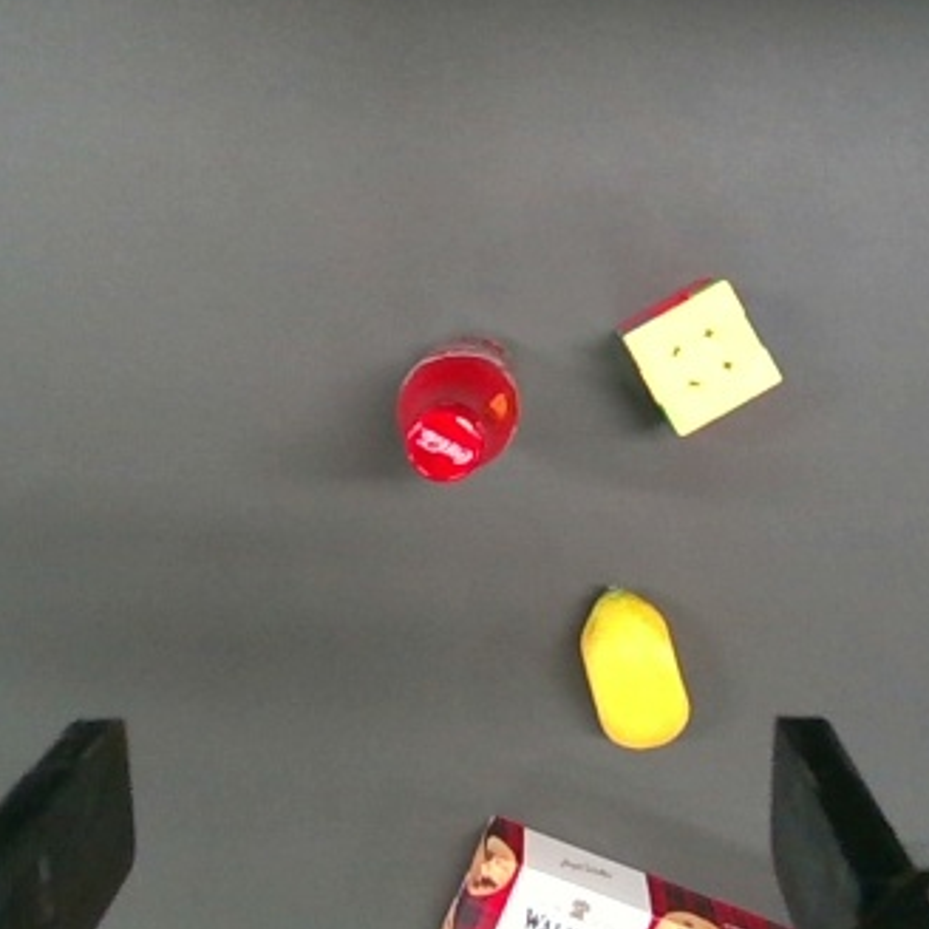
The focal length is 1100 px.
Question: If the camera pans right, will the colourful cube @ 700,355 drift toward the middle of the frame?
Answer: yes

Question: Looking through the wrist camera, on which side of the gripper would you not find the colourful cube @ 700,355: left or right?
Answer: left

